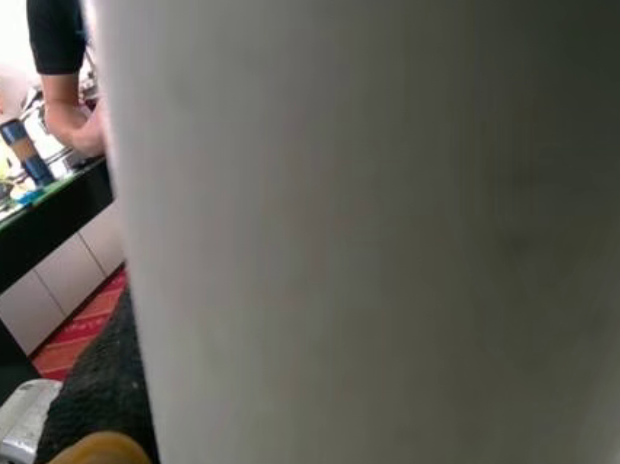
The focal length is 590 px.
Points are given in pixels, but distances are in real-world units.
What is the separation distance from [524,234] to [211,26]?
26 millimetres

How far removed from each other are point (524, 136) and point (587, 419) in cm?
2.9

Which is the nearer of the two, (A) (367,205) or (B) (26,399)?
(A) (367,205)

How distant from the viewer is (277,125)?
0.041m

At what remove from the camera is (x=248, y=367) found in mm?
52

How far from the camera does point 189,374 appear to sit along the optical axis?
5.7cm

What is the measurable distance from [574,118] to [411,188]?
0.037 ft

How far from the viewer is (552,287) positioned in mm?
45

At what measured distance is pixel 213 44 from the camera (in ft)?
0.131

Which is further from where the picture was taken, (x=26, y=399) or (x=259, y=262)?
(x=26, y=399)

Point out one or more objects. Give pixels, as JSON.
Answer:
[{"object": "person", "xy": [63, 16]}]

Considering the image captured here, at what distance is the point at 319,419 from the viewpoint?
0.172 ft

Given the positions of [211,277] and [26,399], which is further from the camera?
[26,399]

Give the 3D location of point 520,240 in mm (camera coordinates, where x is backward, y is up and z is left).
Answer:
(-42, -1, -15)

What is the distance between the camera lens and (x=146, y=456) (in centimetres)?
6.8

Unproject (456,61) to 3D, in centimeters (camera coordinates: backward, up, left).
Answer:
(-3.8, 1.1, -0.9)

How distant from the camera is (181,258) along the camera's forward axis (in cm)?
5.0
